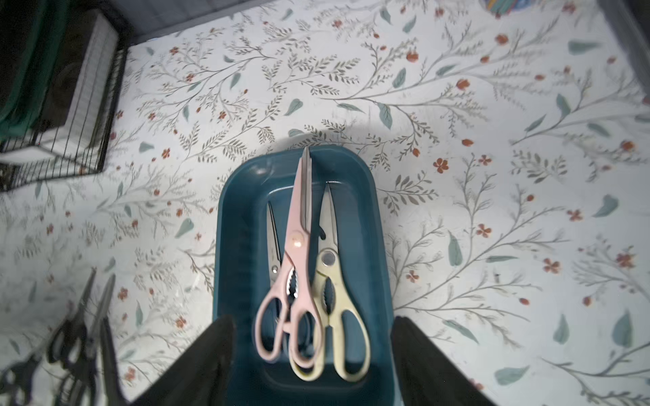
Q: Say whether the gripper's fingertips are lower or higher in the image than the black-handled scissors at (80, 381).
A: Higher
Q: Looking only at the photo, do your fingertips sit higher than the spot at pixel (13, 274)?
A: No
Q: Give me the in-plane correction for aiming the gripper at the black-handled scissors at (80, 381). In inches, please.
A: Left by 12.5 inches; down by 10.0 inches
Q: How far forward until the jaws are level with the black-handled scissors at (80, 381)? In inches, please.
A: 4.2 inches
